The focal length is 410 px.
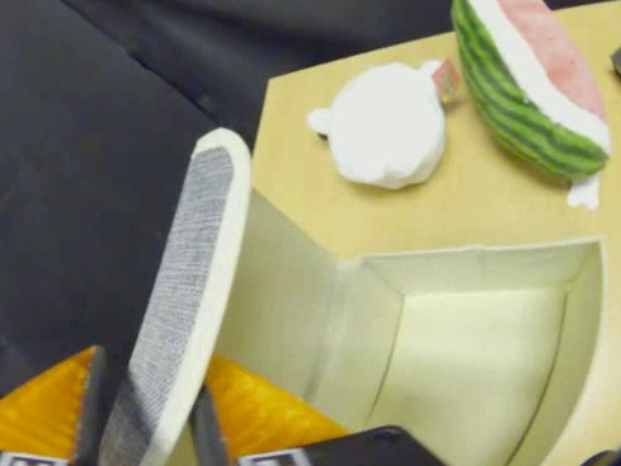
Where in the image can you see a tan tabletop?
(522, 206)

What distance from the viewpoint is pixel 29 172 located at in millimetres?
643

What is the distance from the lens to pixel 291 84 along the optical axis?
2.314 feet

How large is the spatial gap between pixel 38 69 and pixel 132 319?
0.714m

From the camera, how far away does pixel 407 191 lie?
519mm

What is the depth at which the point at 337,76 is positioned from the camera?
0.657m

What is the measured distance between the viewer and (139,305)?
0.943 metres

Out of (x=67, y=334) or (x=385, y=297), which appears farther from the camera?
(x=67, y=334)

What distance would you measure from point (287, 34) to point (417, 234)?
0.505m

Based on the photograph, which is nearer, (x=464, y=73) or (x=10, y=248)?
(x=464, y=73)

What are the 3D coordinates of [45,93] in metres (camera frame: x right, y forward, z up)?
(-0.497, 0.620, 0.306)

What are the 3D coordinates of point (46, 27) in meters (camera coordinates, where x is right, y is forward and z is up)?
(-0.484, 0.571, 0.459)

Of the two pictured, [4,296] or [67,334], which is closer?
[4,296]

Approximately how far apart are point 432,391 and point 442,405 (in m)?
0.022

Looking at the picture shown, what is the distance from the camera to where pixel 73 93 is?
66.8cm

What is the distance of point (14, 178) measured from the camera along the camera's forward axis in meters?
0.620

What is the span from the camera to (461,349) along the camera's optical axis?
0.381 meters

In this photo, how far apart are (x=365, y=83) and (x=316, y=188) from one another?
0.190 m
